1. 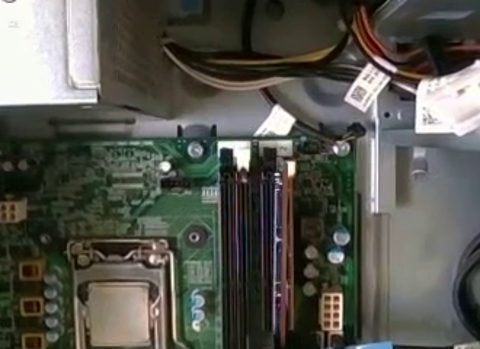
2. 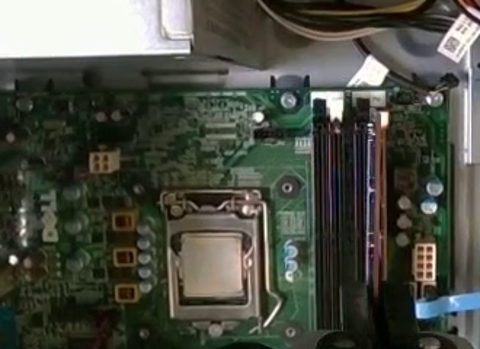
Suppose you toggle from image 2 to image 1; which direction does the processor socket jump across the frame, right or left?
left

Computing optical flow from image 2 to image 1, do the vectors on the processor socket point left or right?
left

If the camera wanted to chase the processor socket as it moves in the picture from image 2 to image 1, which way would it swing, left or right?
left

